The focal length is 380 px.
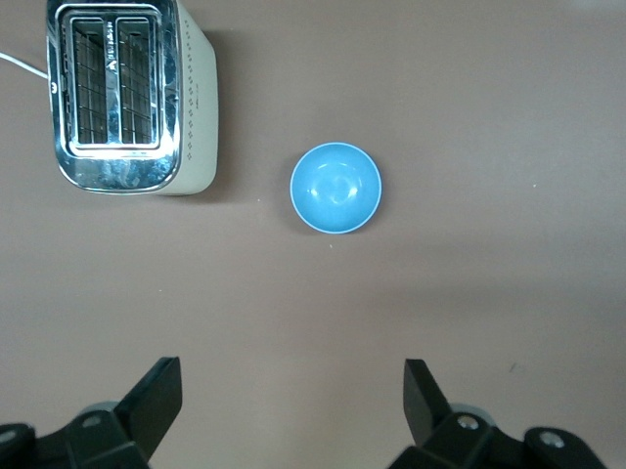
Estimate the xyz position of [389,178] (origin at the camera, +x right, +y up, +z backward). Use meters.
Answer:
(0.119, 0.098, -0.613)

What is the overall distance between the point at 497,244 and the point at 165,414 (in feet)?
1.960

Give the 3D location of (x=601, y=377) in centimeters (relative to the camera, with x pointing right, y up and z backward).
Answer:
(48.3, -23.6, -63.7)

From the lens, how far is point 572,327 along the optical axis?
62.9cm

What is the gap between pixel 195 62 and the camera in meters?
0.492

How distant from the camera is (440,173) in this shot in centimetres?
60.9

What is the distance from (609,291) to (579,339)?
3.67 inches

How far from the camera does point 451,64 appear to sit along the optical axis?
1.938ft

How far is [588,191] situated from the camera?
1.989ft

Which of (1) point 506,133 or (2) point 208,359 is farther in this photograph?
(2) point 208,359

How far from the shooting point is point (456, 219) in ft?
2.019

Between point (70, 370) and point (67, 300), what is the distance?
0.125m

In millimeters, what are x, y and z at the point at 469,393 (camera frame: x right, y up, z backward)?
(261, -265, -644)

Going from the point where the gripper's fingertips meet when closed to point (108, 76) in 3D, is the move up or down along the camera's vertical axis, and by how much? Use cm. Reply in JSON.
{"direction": "up", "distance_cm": 25.9}

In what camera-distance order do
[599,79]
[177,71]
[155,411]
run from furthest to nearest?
[599,79] > [177,71] > [155,411]

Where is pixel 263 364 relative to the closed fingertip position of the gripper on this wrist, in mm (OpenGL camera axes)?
(-79, -153, -481)

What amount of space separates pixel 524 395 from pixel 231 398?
19.82 inches

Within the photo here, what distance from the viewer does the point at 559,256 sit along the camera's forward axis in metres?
0.618

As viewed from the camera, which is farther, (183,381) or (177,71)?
(183,381)

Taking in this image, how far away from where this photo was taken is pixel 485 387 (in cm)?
64.2

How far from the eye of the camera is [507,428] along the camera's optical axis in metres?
0.649

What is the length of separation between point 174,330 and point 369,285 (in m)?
0.338

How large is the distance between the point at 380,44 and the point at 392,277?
1.221 ft

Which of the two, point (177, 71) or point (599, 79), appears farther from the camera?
point (599, 79)

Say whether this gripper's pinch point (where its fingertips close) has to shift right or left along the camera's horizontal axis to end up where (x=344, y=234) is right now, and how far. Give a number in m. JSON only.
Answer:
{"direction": "right", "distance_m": 0.057}

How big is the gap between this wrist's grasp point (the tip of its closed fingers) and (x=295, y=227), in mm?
467

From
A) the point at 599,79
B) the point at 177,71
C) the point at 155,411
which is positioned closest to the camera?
the point at 155,411
